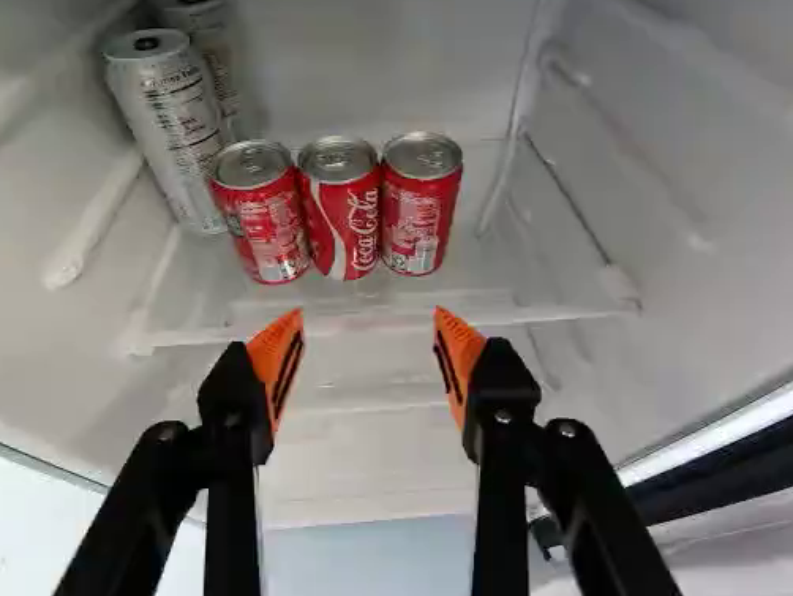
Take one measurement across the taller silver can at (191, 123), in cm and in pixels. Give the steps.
Physical size ≈ 6.7 cm
Opposite edges: (140, 150), (220, 109)
Size in pixels = sqrt((220 - 140)^2 + (150 - 109)^2) = 90 px
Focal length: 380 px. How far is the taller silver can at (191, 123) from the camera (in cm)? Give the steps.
Distance = focal length * physical size / size in pixels = 380 * 6.7 / 90 = 28.3 cm
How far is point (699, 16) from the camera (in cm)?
22.3
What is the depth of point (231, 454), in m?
0.111
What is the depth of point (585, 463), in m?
0.107
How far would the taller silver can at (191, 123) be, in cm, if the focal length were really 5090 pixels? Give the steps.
Distance = focal length * physical size / size in pixels = 5090 * 6.7 / 90 = 378.9 cm
